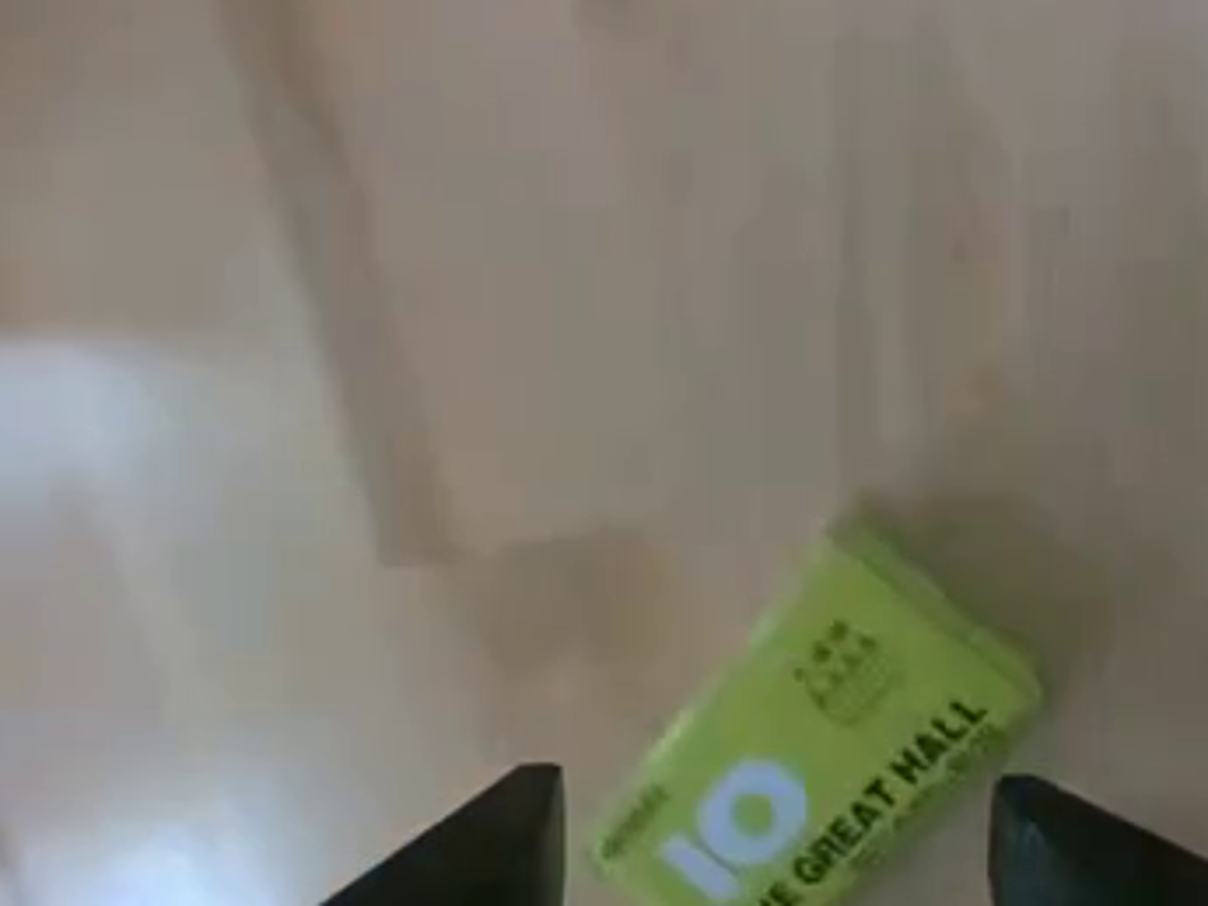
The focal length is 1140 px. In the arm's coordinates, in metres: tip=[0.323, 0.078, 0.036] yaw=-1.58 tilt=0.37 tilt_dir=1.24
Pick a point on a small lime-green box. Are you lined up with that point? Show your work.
Small lime-green box: pixel (824, 753)
Going straight down, the gripper lands at: (861, 706)
Offset right in the image: about -0.005 m
Offset up in the image: about -0.007 m
Image right, in the arm's axes = (cos(yaw), sin(yaw)) = (cos(-1.58), sin(-1.58)) = (-0.009, -1.000)
Image up, in the arm's axes = (-sin(yaw), cos(yaw)) = (1.000, -0.009)
Move = offset right * image right + offset up * image up = -0.005 * (-0.009, -1.000) + (-0.007) * (1.000, -0.009) = (-0.007, 0.005) m
Target = tip + move = (0.323, 0.078) + (-0.007, 0.005) = (0.316, 0.083) m
Length of the move = sqrt((-0.007)^2 + 0.005^2) = 0.009 m
Lined up (within 0.02 m)? 0.009 < 0.02, so yes
